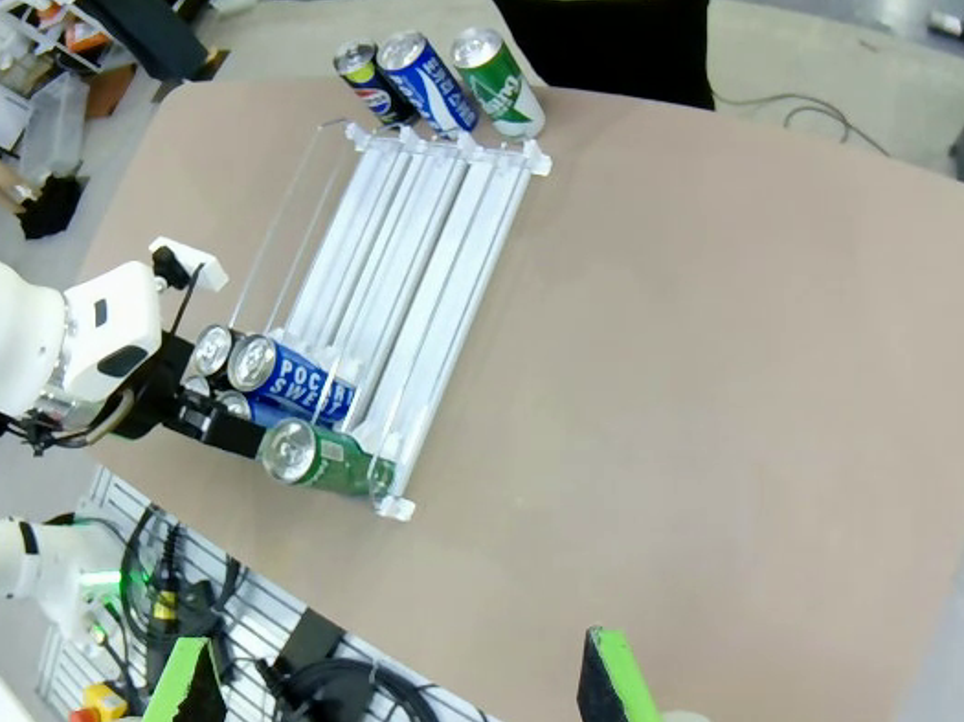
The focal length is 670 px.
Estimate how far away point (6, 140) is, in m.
3.058
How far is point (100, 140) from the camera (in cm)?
274.1
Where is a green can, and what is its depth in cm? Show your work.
Pixel: (305, 456)
Edges: (318, 487), (336, 431)
Size in pixels = √((336 - 318)² + (487 - 431)²) = 59 px
Real size ≈ 4.7 cm
Distance from the camera = focal length × real size / size in pixels = 670 × 4.7 / 59 = 53.4 cm
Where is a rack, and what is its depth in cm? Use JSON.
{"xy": [379, 300], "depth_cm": 67.4}
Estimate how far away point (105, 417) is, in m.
0.417
